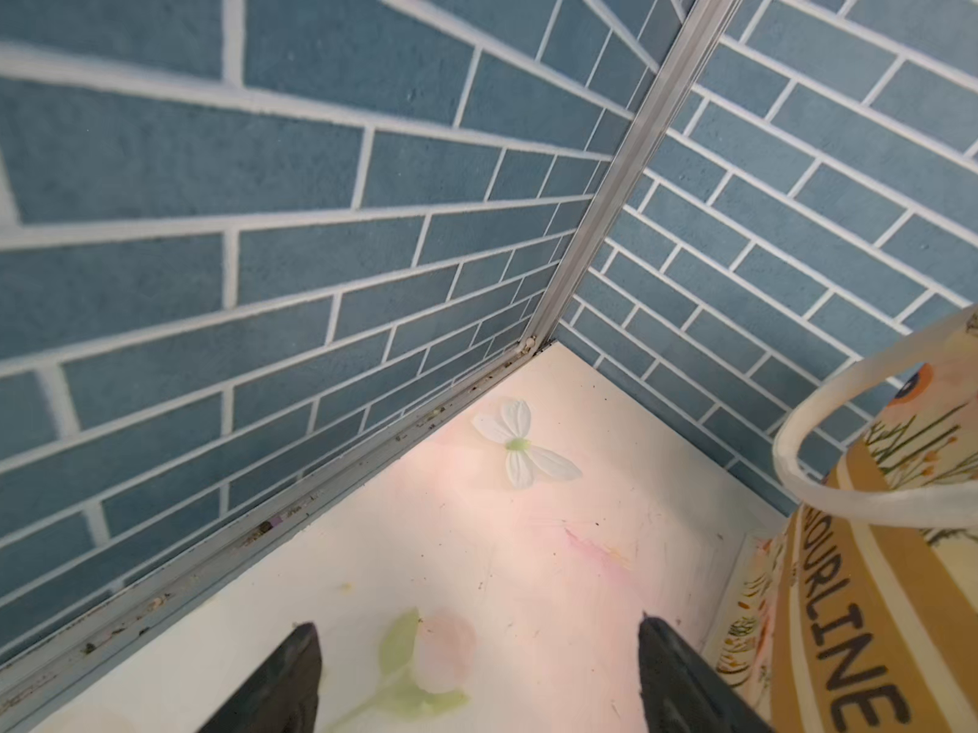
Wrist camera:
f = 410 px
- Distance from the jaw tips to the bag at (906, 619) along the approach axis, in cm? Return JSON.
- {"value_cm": 5.5}
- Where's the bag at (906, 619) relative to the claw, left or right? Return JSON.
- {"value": "right"}
